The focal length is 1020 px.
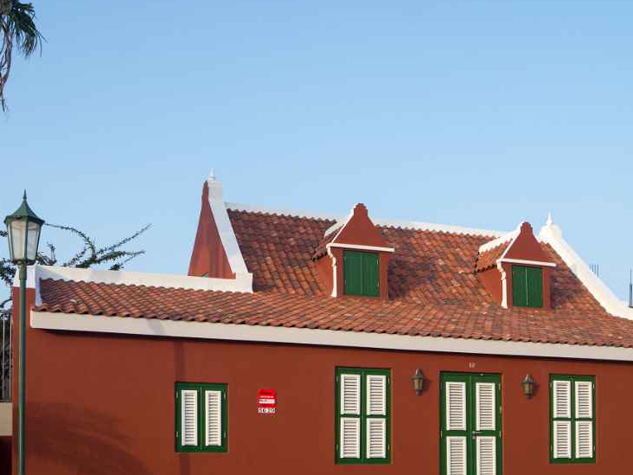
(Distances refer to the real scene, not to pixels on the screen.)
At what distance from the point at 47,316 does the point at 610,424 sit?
10.3m

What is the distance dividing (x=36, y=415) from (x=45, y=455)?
0.58 m

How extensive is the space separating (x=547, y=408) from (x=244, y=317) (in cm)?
596

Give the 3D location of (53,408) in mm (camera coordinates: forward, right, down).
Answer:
(14816, -3822, 2487)

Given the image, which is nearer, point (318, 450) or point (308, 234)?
point (318, 450)

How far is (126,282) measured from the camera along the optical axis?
17426 millimetres

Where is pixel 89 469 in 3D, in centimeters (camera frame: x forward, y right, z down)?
(1484, -331, 338)

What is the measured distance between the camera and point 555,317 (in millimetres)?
20349

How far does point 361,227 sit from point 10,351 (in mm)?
6856

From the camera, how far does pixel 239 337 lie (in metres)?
16.0

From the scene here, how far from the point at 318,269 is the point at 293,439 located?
456cm

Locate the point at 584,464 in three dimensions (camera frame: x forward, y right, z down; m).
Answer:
(18.31, 4.86, 4.12)

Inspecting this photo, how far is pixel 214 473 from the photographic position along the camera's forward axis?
617 inches

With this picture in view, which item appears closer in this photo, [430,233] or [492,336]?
[492,336]

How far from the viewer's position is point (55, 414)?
48.6ft

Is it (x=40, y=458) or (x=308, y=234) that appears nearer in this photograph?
(x=40, y=458)

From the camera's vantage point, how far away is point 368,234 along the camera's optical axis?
19.7m

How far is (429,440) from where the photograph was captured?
17203mm

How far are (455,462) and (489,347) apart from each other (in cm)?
207

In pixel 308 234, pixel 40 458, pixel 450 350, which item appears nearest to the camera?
pixel 40 458

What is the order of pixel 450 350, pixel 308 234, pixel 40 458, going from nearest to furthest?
pixel 40 458 < pixel 450 350 < pixel 308 234

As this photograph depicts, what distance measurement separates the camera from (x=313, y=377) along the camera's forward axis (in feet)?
54.3

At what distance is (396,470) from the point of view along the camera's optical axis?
16864mm
